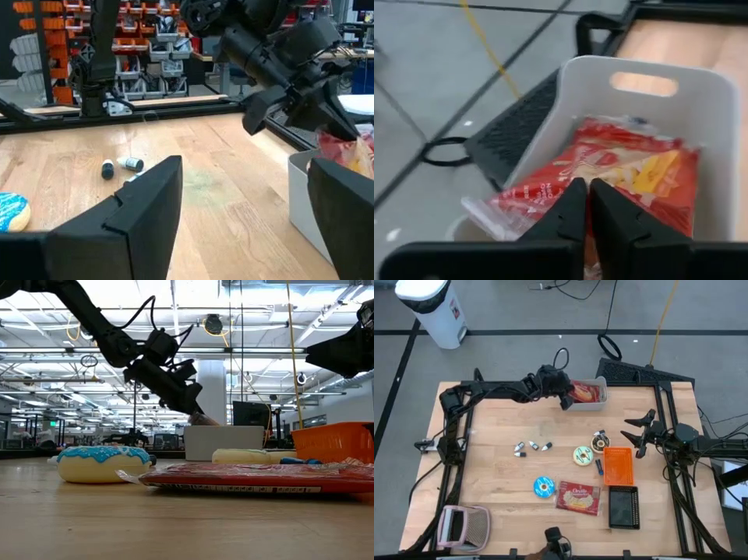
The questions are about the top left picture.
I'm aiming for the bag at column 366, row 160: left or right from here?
right
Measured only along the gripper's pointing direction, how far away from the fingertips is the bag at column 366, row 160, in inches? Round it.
about 8 inches
